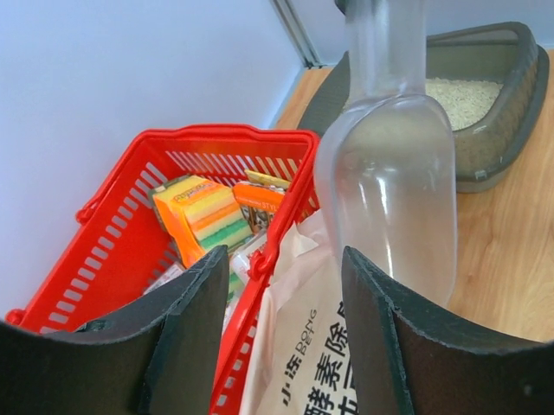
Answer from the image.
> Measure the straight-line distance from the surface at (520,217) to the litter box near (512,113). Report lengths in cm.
13.2 centimeters
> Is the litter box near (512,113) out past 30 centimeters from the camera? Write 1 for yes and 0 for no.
1
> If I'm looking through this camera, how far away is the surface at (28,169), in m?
0.481 meters
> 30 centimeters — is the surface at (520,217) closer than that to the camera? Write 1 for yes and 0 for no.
0
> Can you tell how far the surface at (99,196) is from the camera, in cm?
51.2 centimeters
